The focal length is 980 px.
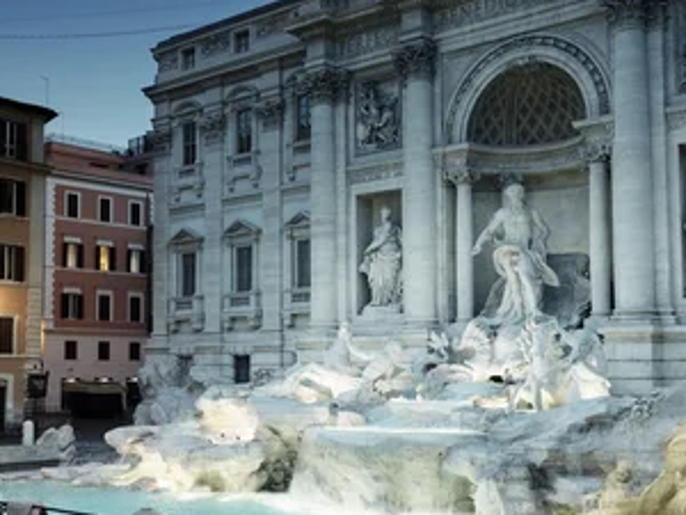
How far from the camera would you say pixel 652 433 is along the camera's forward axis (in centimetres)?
1779

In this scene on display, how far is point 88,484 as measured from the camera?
939 inches

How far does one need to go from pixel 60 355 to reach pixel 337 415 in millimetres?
29930

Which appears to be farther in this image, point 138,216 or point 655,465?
point 138,216

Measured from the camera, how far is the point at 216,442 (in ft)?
77.2

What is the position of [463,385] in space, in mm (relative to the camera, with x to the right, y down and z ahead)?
(2981, 3197, 24329)

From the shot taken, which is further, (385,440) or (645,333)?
(645,333)

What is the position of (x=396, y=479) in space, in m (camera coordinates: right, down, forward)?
(1.06, 4.42, 19.29)

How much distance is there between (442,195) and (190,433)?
10446 mm

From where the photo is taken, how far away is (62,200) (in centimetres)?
4911

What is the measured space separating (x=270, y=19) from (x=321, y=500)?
21011 millimetres

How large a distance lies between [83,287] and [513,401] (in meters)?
33.1

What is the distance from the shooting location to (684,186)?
82.5 ft

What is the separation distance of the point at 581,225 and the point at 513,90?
4.54 meters

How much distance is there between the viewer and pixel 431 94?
29.8 meters

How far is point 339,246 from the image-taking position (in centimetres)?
3191

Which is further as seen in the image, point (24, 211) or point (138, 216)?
point (138, 216)

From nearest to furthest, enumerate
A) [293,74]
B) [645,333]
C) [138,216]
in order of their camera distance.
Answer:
[645,333] → [293,74] → [138,216]

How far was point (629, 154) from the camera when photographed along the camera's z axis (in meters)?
25.0

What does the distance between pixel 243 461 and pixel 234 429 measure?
1828mm

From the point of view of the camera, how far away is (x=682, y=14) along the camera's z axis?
83.4ft

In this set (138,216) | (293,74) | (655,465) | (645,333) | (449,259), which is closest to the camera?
(655,465)

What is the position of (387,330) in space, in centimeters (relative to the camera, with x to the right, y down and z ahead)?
(134, 222, 2950)
